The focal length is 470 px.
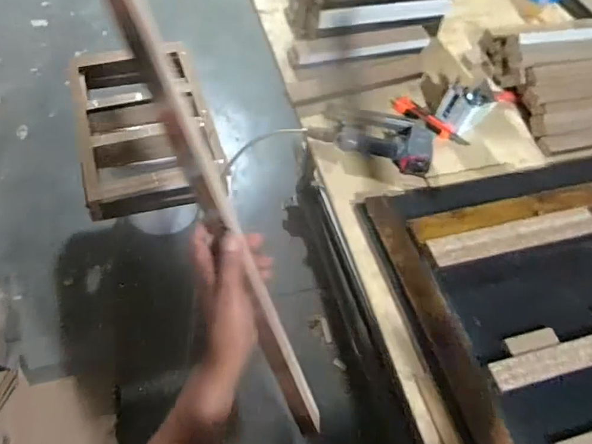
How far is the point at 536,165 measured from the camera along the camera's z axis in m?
0.970

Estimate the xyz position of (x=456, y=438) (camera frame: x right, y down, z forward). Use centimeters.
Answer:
(21.7, 29.5, 67.0)

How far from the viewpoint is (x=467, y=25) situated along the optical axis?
1.235 metres

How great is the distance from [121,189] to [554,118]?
3.345ft

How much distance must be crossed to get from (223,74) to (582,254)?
1.959 meters

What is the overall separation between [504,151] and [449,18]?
0.455 meters

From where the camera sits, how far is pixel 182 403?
429 millimetres

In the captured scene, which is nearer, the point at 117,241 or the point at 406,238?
the point at 406,238

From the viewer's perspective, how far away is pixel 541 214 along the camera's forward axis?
882 mm

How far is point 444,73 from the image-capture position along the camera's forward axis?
1.089 m

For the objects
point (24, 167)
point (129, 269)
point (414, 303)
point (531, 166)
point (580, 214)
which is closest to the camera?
point (414, 303)

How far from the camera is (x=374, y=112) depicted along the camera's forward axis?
962 millimetres

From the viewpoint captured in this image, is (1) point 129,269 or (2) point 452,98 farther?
(1) point 129,269

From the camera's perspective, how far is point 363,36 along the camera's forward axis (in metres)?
1.057

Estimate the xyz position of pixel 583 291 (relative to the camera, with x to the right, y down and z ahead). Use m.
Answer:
(0.466, 0.113, 0.812)

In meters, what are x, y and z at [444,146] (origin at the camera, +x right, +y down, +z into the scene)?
(0.291, -0.150, 0.960)

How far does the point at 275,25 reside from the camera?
1120 mm

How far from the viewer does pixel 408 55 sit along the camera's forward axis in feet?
3.618

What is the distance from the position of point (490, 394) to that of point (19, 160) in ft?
5.888

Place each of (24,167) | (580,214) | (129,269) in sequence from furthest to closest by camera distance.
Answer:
(24,167) > (129,269) > (580,214)

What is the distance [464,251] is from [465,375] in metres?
0.198

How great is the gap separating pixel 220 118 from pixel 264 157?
0.968 ft

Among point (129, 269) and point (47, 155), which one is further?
point (47, 155)
